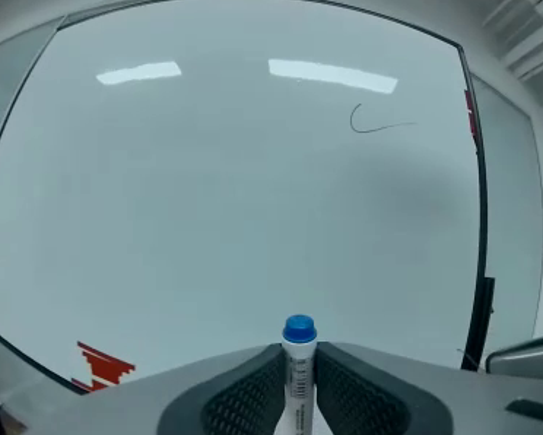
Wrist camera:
<question>Of the two, the marker at <298, 394> and the spot at <136, 279>, which is closest to the camera?</question>
<answer>the marker at <298, 394></answer>
<question>What's the distance from my viewpoint to the spot at <218, 165>, in m?</question>
<answer>0.331 m</answer>
<question>Estimate how far from the lens the spot at <127, 72> is. I need it in m.</question>
<answer>0.377 m</answer>
<question>Checking: how far is the spot at <101, 243> from my camera right now, in m?</question>
<answer>0.317 m</answer>
<question>What distance separates the spot at <383, 364> from the camera, in m?</question>
<answer>0.068 m</answer>
<question>For this image, determine the depth of the spot at <291, 364>. I need it in m.</question>
<answer>0.094 m</answer>
